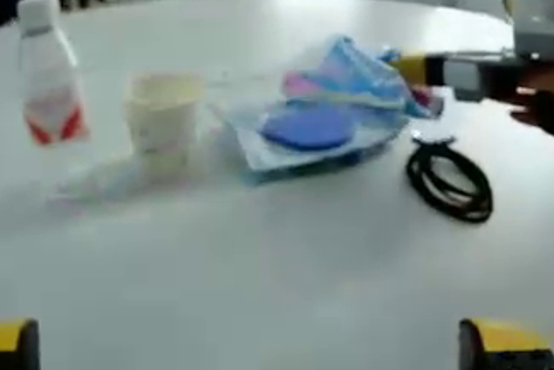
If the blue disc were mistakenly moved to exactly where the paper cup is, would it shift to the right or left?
Left.
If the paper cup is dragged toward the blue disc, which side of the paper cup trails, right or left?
Left.
